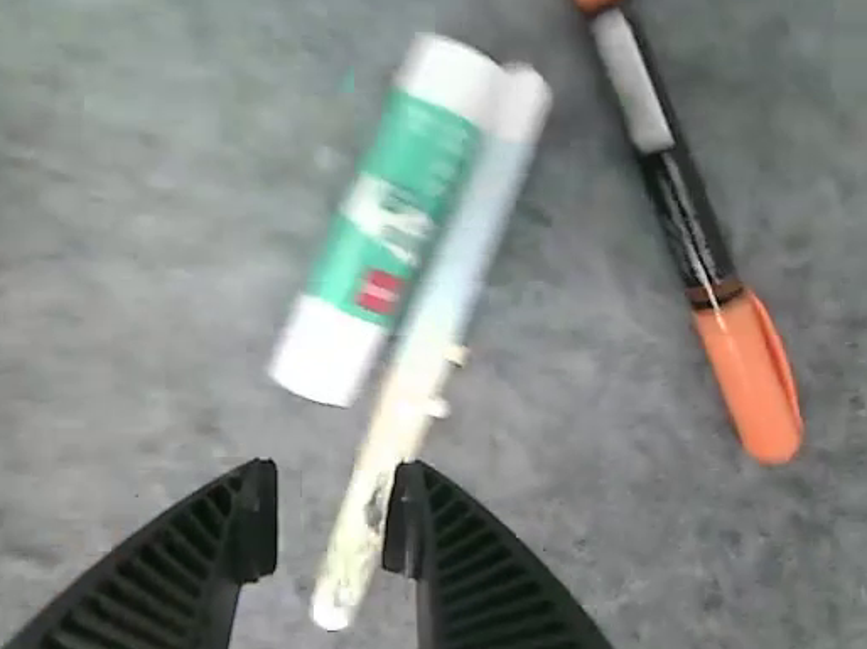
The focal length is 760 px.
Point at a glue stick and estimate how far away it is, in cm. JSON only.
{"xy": [388, 219], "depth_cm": 16.8}
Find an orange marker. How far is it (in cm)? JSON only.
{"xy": [737, 332], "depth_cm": 17.5}
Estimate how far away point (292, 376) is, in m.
0.179
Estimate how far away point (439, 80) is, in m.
0.164
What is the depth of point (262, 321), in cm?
19.0
